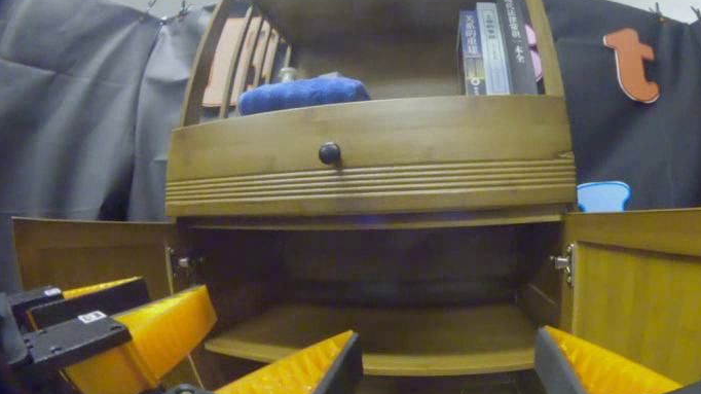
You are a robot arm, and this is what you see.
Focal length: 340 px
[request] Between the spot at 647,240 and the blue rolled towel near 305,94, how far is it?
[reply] approximately 41.3 cm
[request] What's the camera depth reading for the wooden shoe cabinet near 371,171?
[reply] approximately 34.1 cm
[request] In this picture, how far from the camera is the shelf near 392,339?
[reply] approximately 43.7 cm
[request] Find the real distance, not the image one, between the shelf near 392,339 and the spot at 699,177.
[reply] approximately 92.5 cm
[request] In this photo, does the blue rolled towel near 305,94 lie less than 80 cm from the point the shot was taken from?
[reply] yes
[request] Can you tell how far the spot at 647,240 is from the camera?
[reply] approximately 15.5 cm
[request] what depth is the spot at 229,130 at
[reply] approximately 40.0 cm
